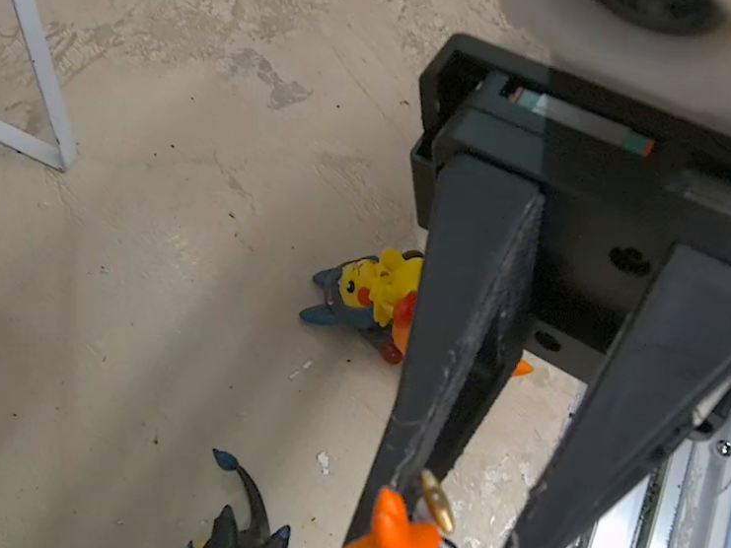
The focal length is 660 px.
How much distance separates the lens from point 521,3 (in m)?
0.10

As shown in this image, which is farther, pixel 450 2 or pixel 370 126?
pixel 450 2

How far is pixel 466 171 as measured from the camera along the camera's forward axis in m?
0.13

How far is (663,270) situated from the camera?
11.5 cm

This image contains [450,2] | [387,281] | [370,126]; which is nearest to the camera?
[387,281]

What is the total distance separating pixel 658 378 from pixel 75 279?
1.077 feet

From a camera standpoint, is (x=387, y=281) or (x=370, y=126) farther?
(x=370, y=126)

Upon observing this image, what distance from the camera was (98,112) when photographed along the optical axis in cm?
42.8

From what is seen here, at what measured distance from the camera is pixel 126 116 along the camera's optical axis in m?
0.43

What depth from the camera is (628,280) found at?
0.13 meters

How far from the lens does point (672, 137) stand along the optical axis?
0.421 feet

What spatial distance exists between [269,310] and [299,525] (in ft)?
0.37

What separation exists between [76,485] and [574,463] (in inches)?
10.64

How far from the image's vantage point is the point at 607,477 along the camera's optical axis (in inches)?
4.28

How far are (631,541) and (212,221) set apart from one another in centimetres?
29.1

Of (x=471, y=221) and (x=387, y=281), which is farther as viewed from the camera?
(x=387, y=281)

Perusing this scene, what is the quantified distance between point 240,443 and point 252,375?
3.6cm

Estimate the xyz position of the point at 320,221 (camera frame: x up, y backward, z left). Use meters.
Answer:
(0.029, -0.412, 0.027)

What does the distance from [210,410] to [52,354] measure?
0.08 metres

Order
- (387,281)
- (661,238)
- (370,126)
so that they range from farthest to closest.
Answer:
(370,126), (387,281), (661,238)

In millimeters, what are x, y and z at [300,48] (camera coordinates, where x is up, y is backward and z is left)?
(147, -489, 44)

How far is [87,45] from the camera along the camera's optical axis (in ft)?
1.50

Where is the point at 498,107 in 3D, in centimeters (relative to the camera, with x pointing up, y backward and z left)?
(3.2, -13.8, -2.8)
